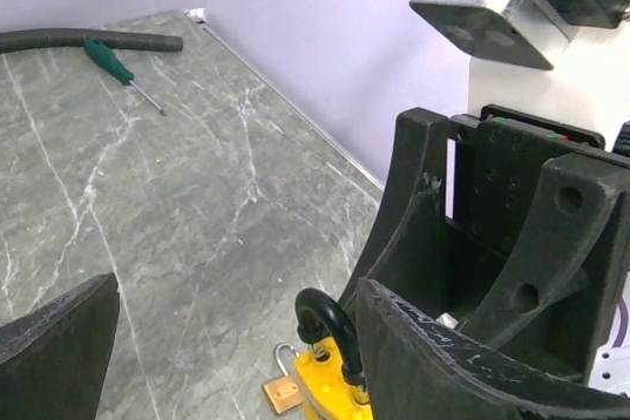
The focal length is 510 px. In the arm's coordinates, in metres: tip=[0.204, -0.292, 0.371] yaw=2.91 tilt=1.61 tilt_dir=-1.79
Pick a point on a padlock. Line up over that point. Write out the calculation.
Padlock: at (284, 394)
Going straight down, the gripper lands: below the picture
Error right in the picture ≈ 0.152 m
Error up in the picture ≈ 0.125 m
Picture right, in the arm's axes = (cos(yaw), sin(yaw)) = (cos(2.91), sin(2.91)) = (-0.973, 0.230)
Picture up, in the arm's axes = (-sin(yaw), cos(yaw)) = (-0.230, -0.973)
Move = error right × picture right + error up × picture up = 0.152 × (-0.973, 0.230) + 0.125 × (-0.230, -0.973) = (-0.177, -0.087) m
New position = tip + move = (0.204, -0.292) + (-0.177, -0.087) = (0.027, -0.379) m
Distance to move = √((-0.177)² + (-0.087)²) = 0.197 m
Already lined up (within 0.02 m)? 0.197 ≥ 0.02, so no
